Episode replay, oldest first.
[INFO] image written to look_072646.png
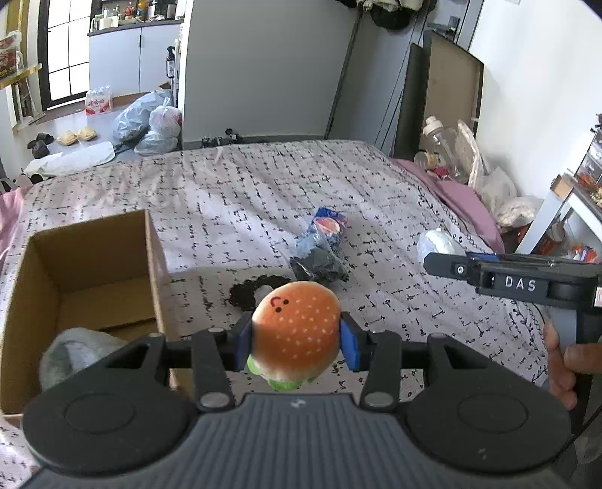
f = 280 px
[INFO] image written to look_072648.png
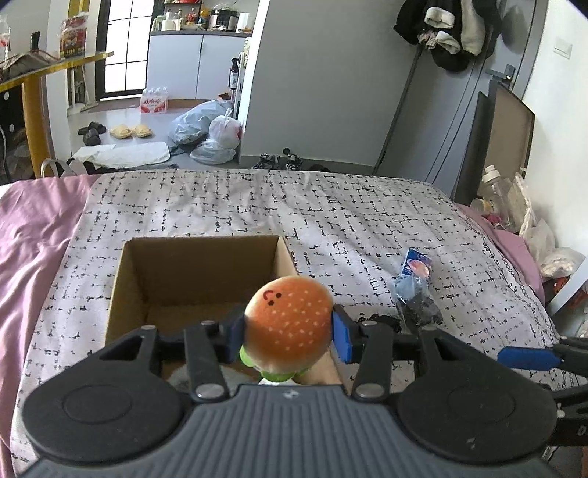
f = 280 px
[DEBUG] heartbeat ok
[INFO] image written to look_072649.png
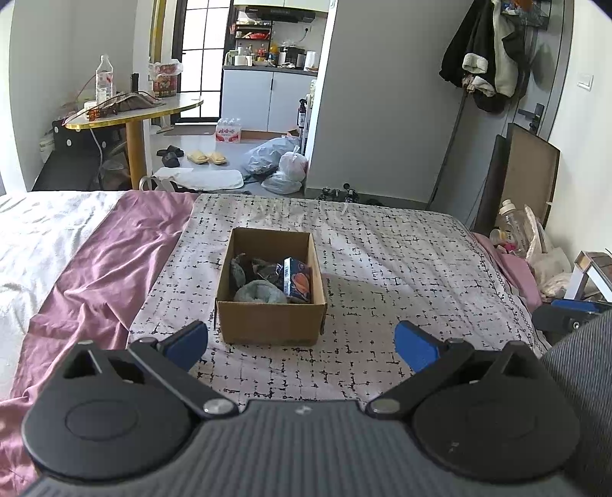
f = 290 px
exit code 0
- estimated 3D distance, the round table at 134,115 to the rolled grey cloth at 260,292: 701 mm
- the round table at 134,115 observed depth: 680 mm
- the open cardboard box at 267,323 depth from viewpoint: 402 mm
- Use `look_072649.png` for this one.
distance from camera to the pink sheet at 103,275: 506 mm
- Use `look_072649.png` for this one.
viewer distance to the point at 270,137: 2652 mm
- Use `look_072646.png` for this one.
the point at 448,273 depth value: 187 mm
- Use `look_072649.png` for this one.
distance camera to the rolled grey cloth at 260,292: 447 mm
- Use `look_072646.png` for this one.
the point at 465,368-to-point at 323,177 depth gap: 484 mm
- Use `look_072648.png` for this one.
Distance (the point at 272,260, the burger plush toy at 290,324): 153 mm
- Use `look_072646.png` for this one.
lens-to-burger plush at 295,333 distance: 128 mm
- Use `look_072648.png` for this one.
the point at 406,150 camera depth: 1480 mm
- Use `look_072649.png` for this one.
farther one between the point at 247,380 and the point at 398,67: The point at 398,67
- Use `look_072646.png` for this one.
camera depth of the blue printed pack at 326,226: 419 mm
